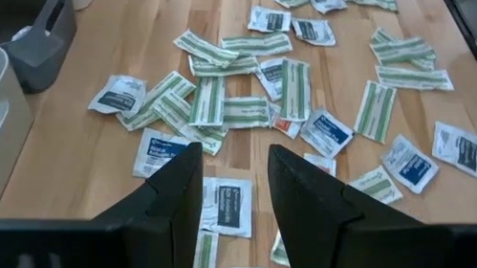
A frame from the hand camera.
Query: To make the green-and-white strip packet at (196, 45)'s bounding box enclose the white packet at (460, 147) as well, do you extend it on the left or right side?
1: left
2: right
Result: 2
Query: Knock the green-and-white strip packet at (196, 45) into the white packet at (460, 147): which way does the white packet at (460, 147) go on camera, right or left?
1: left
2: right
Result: 2
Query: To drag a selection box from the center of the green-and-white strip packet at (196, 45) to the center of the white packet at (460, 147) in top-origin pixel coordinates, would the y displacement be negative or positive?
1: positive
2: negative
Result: 1
